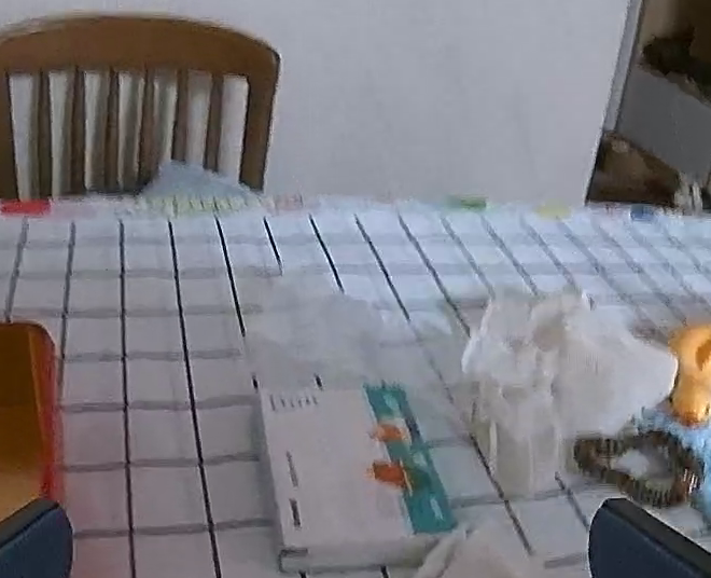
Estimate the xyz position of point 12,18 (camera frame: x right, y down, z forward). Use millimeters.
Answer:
(-535, -428, 1139)

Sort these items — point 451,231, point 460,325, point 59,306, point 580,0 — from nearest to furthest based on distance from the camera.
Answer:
point 59,306
point 460,325
point 451,231
point 580,0

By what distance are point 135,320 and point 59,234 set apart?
0.134m

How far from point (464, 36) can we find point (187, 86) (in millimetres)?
518

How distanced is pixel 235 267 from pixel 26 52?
0.734 metres

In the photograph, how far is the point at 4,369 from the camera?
401 millimetres

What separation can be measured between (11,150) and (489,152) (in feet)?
2.890

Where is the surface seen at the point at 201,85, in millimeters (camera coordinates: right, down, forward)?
(-237, -317, 1216)

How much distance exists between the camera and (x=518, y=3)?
1.399 meters

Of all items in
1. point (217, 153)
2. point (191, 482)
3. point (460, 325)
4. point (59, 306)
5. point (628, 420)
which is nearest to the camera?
point (191, 482)

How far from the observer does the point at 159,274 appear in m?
0.572

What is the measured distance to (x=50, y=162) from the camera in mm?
1223

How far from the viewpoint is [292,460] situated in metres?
0.395

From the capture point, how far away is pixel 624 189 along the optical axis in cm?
294.7

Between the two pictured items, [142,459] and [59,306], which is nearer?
[142,459]

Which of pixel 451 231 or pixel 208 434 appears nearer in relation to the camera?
pixel 208 434

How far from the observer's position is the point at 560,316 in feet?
1.703

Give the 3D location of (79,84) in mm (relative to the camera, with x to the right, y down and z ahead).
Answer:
(-427, -319, 1177)

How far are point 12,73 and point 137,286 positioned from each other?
2.437ft

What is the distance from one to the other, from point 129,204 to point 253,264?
0.471ft

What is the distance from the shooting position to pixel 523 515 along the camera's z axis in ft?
1.350

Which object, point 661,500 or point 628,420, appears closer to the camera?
point 661,500

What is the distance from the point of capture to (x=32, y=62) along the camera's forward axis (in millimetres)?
1112
